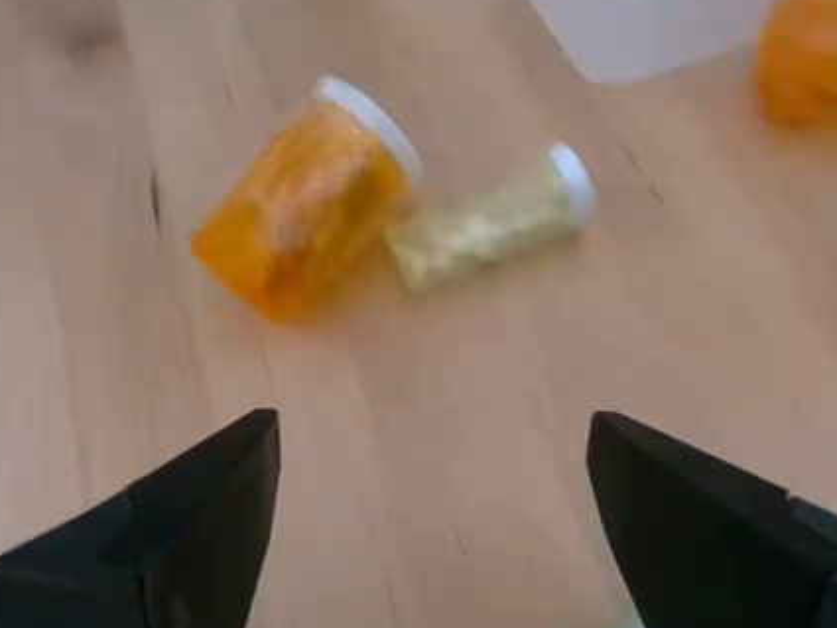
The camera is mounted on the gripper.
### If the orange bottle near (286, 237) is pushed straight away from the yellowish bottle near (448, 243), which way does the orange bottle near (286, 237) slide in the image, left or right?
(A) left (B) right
(A)

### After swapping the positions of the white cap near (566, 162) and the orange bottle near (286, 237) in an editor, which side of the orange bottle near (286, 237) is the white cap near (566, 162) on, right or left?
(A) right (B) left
(B)

